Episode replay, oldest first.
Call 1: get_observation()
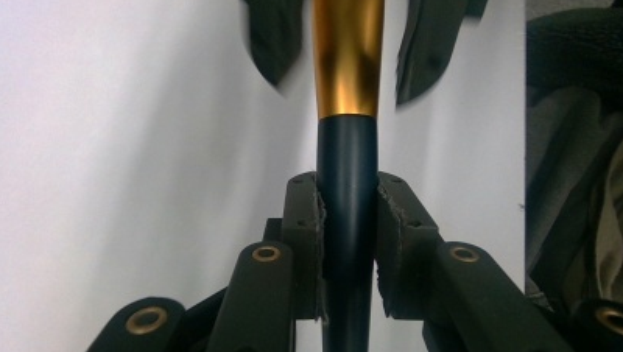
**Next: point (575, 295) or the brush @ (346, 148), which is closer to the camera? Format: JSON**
{"result": "brush @ (346, 148)"}

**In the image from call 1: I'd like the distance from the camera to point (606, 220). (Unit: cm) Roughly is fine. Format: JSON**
{"result_cm": 24}

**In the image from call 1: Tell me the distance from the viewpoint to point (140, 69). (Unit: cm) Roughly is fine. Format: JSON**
{"result_cm": 19}

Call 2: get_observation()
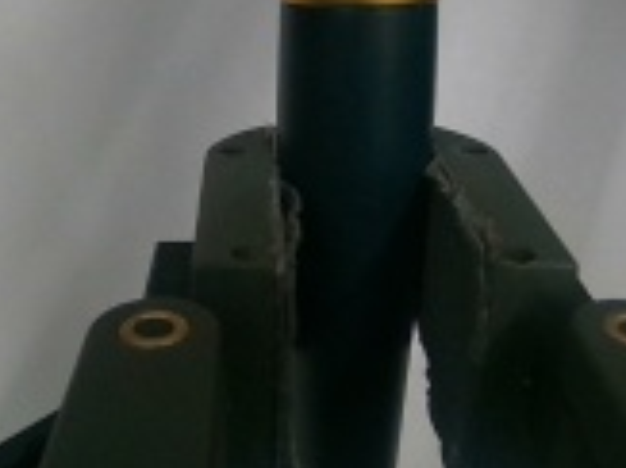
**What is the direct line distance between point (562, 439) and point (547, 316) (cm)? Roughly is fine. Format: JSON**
{"result_cm": 1}

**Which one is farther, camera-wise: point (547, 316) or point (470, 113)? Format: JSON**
{"result": "point (470, 113)"}

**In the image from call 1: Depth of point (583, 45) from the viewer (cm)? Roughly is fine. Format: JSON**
{"result_cm": 26}

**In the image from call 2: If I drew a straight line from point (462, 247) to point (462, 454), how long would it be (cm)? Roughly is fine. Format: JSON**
{"result_cm": 2}

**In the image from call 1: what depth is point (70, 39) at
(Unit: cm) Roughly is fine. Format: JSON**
{"result_cm": 20}

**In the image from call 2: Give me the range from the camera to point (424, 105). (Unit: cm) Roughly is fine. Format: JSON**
{"result_cm": 9}

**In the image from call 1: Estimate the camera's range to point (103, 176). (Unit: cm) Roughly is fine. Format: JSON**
{"result_cm": 17}

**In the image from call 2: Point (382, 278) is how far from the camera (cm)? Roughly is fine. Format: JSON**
{"result_cm": 9}

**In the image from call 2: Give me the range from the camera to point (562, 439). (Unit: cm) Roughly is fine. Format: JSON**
{"result_cm": 7}

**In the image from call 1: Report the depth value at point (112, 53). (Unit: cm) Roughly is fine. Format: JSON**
{"result_cm": 19}

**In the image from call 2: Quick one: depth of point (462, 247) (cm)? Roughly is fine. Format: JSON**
{"result_cm": 8}

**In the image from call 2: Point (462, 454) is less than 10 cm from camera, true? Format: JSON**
{"result": true}

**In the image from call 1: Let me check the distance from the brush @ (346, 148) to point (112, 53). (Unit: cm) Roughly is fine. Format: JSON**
{"result_cm": 17}

